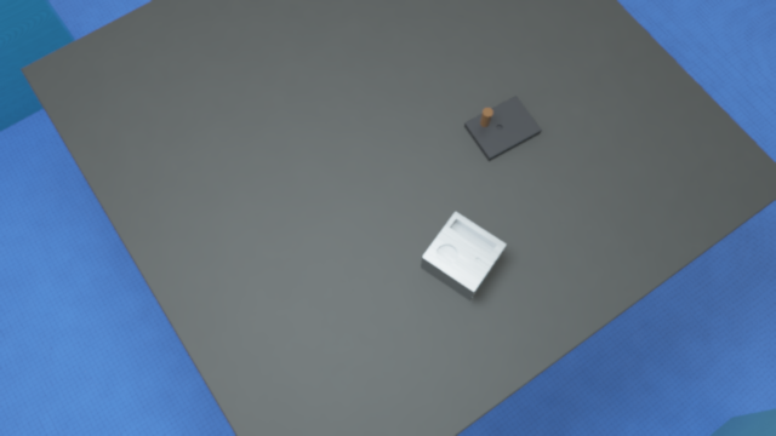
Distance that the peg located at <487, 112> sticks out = 3.2 centimeters
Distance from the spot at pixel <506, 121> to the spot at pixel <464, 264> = 24.7 centimeters
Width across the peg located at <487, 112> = 1.5 centimeters
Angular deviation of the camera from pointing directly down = 21 degrees
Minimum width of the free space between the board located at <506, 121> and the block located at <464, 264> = 11.3 centimeters
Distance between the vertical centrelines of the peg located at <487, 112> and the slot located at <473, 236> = 19.3 centimeters
